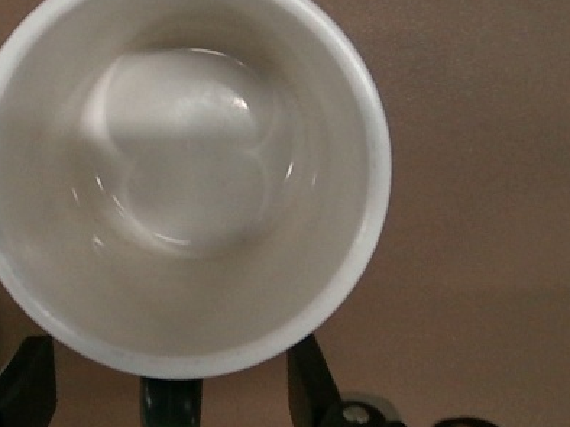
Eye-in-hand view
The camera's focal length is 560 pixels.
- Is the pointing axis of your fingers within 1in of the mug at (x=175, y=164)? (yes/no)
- no
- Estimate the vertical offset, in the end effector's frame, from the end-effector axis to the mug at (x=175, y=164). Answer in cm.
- The gripper's vertical error to the mug at (x=175, y=164), expressed in its own frame, is 4.9cm up.
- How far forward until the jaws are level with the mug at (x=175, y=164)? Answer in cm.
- Moving straight along its axis, the tool tip reaches the level of the mug at (x=175, y=164) after 5.2cm.
